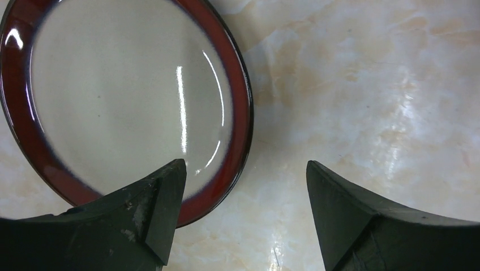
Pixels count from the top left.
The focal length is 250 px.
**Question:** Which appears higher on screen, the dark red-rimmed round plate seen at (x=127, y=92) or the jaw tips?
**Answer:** the dark red-rimmed round plate seen at (x=127, y=92)

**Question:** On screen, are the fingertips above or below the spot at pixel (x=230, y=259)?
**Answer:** above

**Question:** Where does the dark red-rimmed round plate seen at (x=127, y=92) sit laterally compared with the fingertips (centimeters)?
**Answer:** 9.3 to the left

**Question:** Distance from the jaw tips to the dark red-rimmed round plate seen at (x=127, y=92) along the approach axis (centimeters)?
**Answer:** 7.0

